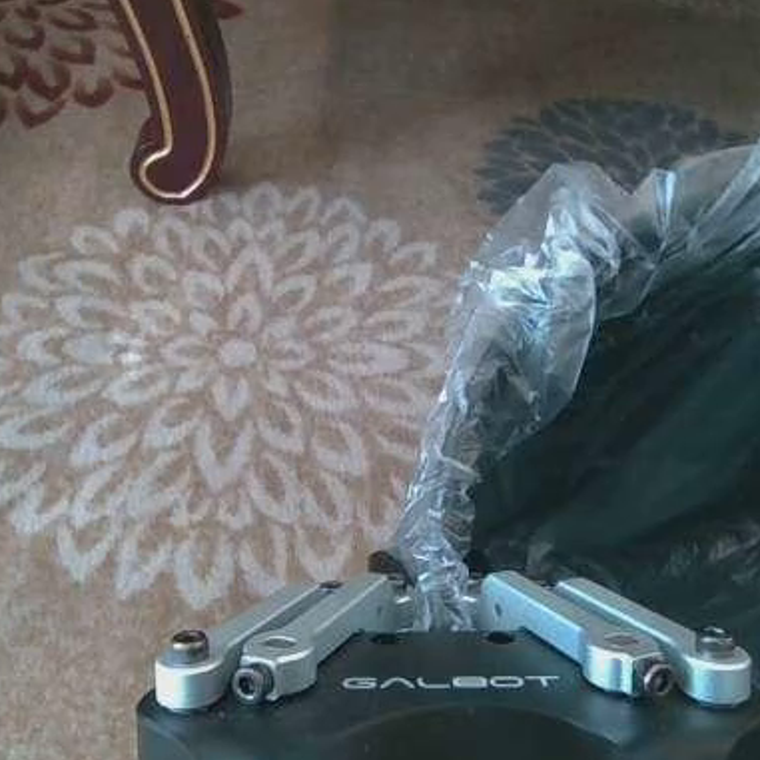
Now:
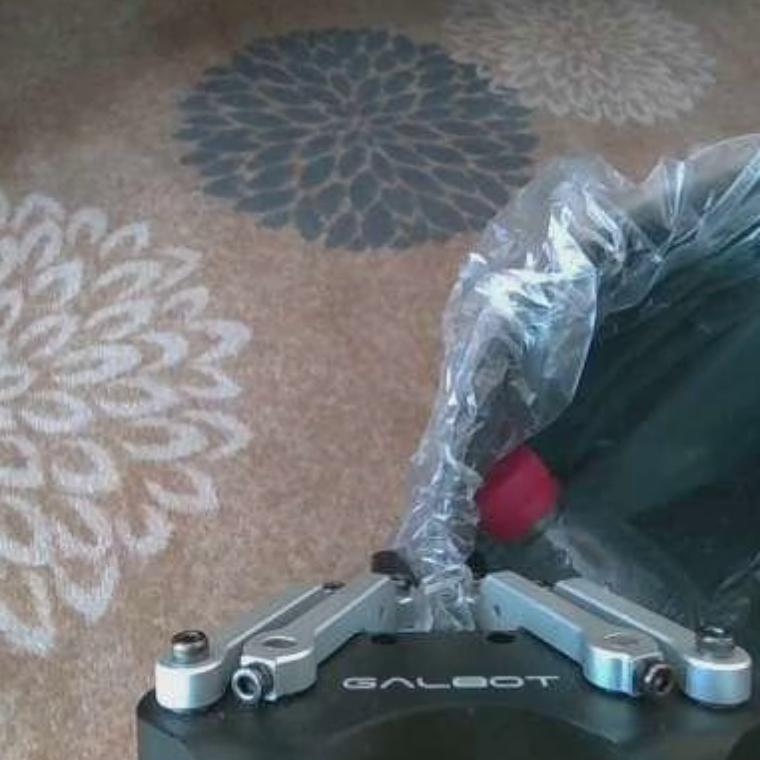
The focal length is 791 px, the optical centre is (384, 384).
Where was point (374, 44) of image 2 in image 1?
[678, 123]
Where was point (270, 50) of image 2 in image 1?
[578, 112]
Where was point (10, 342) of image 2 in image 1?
[299, 321]
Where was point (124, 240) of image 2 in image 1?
[413, 255]
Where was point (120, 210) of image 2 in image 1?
[415, 228]
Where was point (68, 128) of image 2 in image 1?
[383, 147]
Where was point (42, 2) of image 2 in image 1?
[382, 34]
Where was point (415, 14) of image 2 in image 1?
[726, 103]
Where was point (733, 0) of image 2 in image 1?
out of view
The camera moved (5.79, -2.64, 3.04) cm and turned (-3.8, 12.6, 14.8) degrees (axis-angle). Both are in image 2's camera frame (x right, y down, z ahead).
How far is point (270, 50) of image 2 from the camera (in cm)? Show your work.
In image 1: (578, 112)
Lens distortion: small
With the camera's turn undone = (578, 112) rotated by (3.8, -12.6, -14.8) degrees = (322, 39)
Shift in x = 322 - 270 = 52 px
Pixels from centre = 322 - 384 = -62 px
Depth = (focal length · move right - pixels from centre · move ahead) / shift = (791 · 5.79 - (-62) · 3.04) / 52 = (4579.89 - (-188.48)) / 52 = 4768.37 / 52 = 91.7 cm
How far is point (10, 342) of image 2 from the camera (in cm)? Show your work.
In image 1: (299, 321)
Lens distortion: small
With the camera's turn undone = (299, 321) rotated by (3.8, -12.6, -14.8) degrees = (95, 312)
Shift in x = 95 - 10 = 85 px
Pixels from centre = 95 - 384 = -289 px
Depth = (focal length · move right - pixels from centre · move ahead) / shift = (791 · 5.79 - (-289) · 3.04) / 85 = (4579.89 - (-878.56)) / 85 = 5458.45 / 85 = 64.2 cm
